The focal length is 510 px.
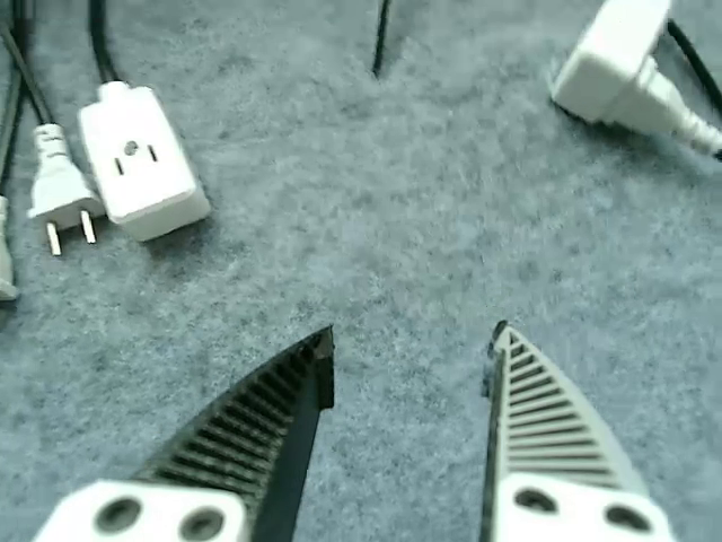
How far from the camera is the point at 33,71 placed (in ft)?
0.670

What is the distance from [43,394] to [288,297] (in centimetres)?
8.7

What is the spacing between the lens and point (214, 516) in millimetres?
74

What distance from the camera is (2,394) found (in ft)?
0.561

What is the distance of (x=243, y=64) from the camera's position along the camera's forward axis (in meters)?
0.203

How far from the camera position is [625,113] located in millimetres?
183

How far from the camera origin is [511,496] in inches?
2.97

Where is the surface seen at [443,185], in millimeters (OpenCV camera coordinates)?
(31, -32, 190)

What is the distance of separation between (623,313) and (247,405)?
0.138m

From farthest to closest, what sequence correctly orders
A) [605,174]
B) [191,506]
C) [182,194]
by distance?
[605,174]
[182,194]
[191,506]

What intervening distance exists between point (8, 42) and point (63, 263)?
0.095 m

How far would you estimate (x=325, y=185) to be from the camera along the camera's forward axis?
19.0 centimetres

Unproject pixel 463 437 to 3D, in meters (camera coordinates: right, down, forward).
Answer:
(0.034, 0.055, 0.168)

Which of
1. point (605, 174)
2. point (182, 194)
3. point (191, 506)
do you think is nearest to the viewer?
point (191, 506)

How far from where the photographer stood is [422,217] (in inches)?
7.35

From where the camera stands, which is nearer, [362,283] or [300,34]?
[362,283]

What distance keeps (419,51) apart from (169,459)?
0.176 metres

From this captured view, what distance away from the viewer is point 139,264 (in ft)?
0.601

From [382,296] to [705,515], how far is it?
0.126 m

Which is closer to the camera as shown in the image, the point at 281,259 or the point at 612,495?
the point at 612,495

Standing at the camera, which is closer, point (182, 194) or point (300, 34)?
point (182, 194)

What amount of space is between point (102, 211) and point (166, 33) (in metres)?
0.080

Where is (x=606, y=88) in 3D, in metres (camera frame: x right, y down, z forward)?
(0.085, -0.063, 0.176)
